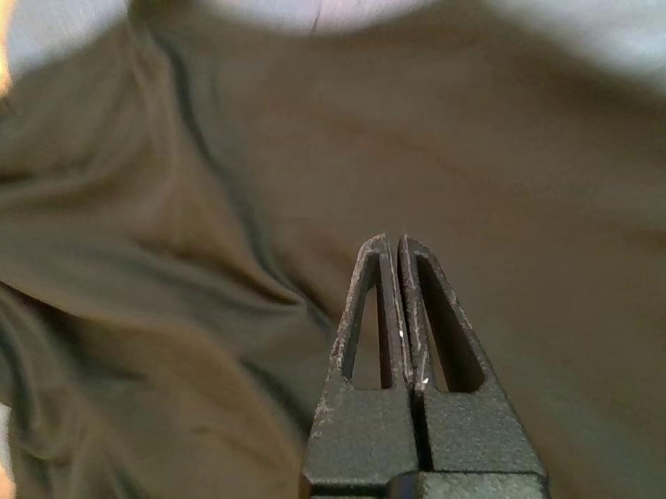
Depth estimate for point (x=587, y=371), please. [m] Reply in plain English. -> I'd say 0.137 metres.
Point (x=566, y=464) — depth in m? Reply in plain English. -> About 0.135 metres.
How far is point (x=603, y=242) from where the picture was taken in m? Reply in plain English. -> Depth: 0.138 metres.
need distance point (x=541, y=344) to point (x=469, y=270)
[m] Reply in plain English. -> Best guess: 0.034 metres.
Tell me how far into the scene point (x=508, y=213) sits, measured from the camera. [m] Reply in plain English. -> Estimated at 0.149 metres.
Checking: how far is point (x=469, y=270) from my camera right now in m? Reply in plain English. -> I'd say 0.156 metres.
